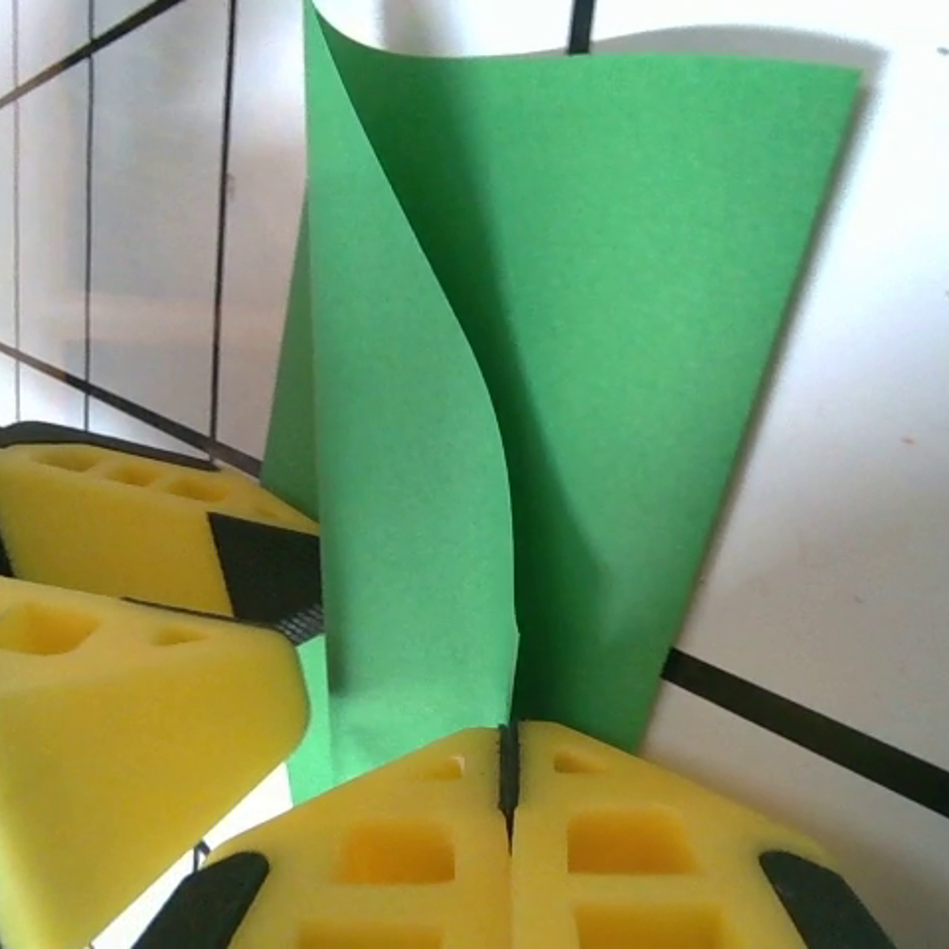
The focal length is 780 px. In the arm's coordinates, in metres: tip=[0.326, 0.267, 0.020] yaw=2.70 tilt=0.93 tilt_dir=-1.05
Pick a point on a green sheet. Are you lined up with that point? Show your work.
Green sheet: at (554, 248)
Where the gripper would land, going straight down: (563, 753)
Offset right in the picture: about 0.005 m
Offset up in the picture: about 0.063 m
Picture right, in the arm's axes = (cos(yaw), sin(yaw)) = (cos(2.70), sin(2.70)) = (-0.904, 0.427)
Picture up, in the arm's axes = (-sin(yaw), cos(yaw)) = (-0.427, -0.904)
Move = offset right * picture right + offset up * picture up = 0.005 * (-0.904, 0.427) + 0.063 * (-0.427, -0.904) = (-0.031, -0.055) m
Goal = tip + move = (0.326, 0.267) + (-0.031, -0.055) = (0.295, 0.212) m
Length of the move = sqrt((-0.031)^2 + (-0.055)^2) = 0.063 m
Lined up (within 0.02 m)? 0.063 >= 0.02, so no
